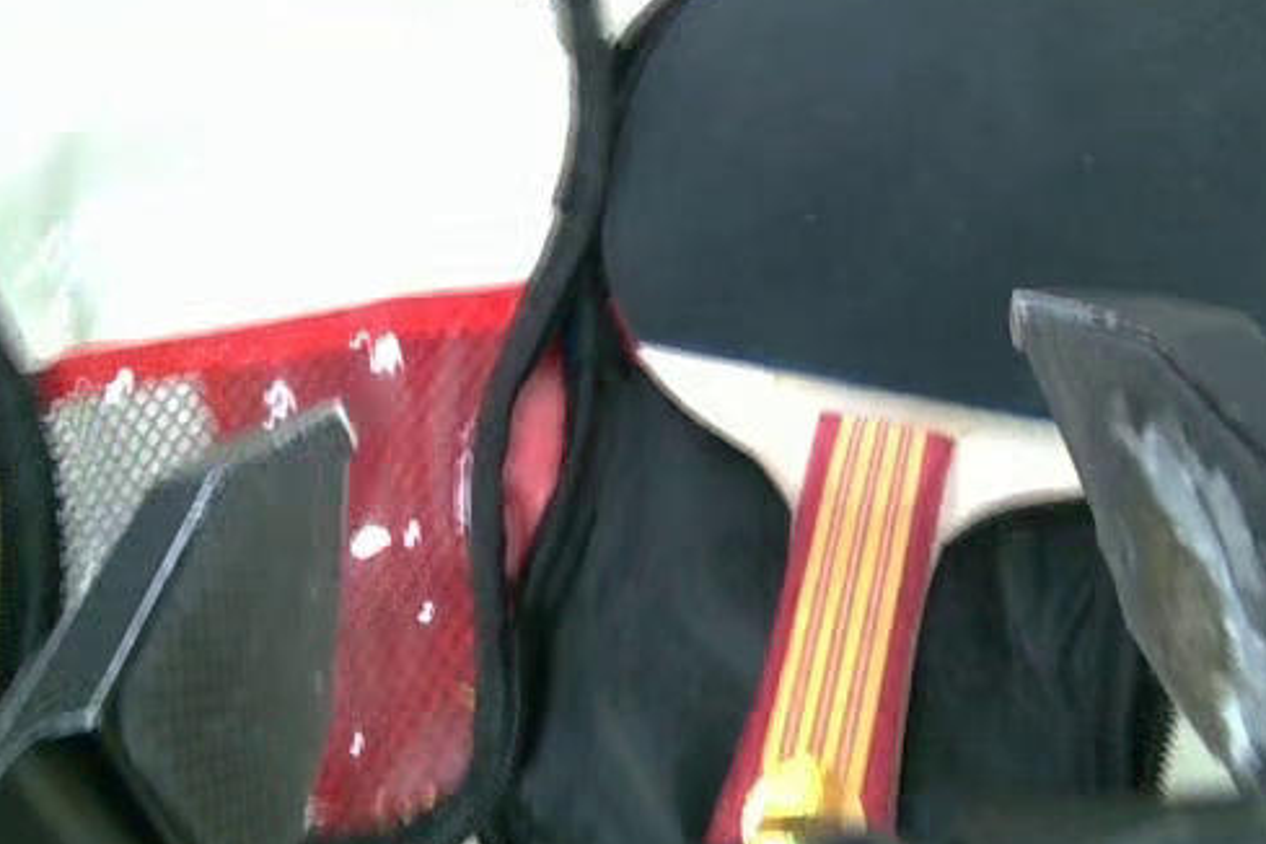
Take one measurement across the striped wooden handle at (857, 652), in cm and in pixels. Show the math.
Real size: about 2.5 cm
Edges: (776, 631), (911, 667)
Size in pixels = sqrt((911 - 776)^2 + (667 - 631)^2) = 140 px
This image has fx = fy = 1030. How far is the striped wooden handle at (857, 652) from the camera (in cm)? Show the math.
Distance from the camera = focal length * real size / size in pixels = 1030 * 2.5 / 140 = 18.4 cm
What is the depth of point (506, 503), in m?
0.217
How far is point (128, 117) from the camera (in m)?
0.288
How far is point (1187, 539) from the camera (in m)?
0.074
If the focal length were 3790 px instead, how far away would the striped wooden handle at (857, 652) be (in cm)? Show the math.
Distance from the camera = focal length * real size / size in pixels = 3790 * 2.5 / 140 = 67.7 cm
